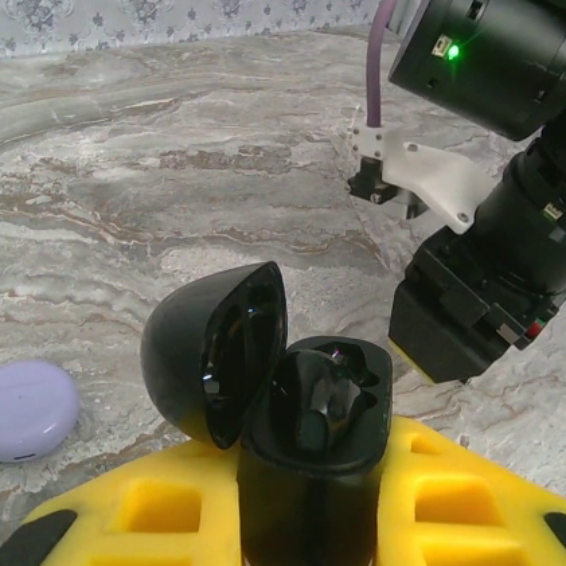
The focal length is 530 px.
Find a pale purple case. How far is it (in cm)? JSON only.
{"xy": [19, 413], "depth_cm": 23.9}
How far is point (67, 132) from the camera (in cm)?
43.2
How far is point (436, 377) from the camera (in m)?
0.284
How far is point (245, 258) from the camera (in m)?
0.374
